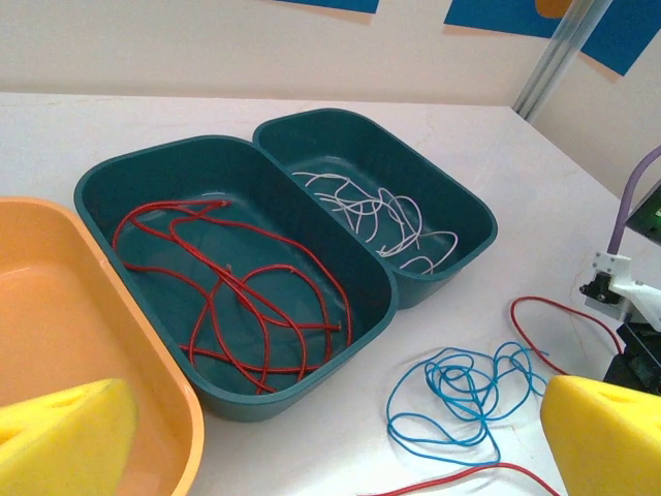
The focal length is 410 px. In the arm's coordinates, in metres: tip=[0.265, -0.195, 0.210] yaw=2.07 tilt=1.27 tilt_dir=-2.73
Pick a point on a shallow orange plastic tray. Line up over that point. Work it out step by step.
Shallow orange plastic tray: pixel (74, 330)
Spot straight below the gripper: below the picture
Error right in the picture ≈ -0.142 m
Error up in the picture ≈ 0.124 m
Picture right, in the arm's axes = (cos(yaw), sin(yaw)) = (cos(2.07), sin(2.07)) = (-0.479, 0.878)
Picture up, in the arm's axes = (-sin(yaw), cos(yaw)) = (-0.878, -0.479)
Move = error right · picture right + error up · picture up = -0.142 · (-0.479, 0.878) + 0.124 · (-0.878, -0.479) = (-0.041, -0.184) m
Target = tip + move = (0.265, -0.195) + (-0.041, -0.184) = (0.224, -0.379) m
Distance to move = √((-0.041)² + (-0.184)²) = 0.189 m
Lined up already (within 0.02 m)? 0.189 ≥ 0.02, so no
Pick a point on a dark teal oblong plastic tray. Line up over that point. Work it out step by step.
Dark teal oblong plastic tray: pixel (208, 165)
Spot straight below the gripper: below the picture
Error right in the picture ≈ -0.086 m
Error up in the picture ≈ 0.291 m
Picture right, in the arm's axes = (cos(yaw), sin(yaw)) = (cos(2.07), sin(2.07)) = (-0.479, 0.878)
Picture up, in the arm's axes = (-sin(yaw), cos(yaw)) = (-0.878, -0.479)
Move = error right · picture right + error up · picture up = -0.086 · (-0.479, 0.878) + 0.291 · (-0.878, -0.479) = (-0.214, -0.215) m
Target = tip + move = (0.265, -0.195) + (-0.214, -0.215) = (0.051, -0.410) m
Distance to move = √((-0.214)² + (-0.215)²) = 0.303 m
Lined up already (within 0.02 m)? 0.303 ≥ 0.02, so no
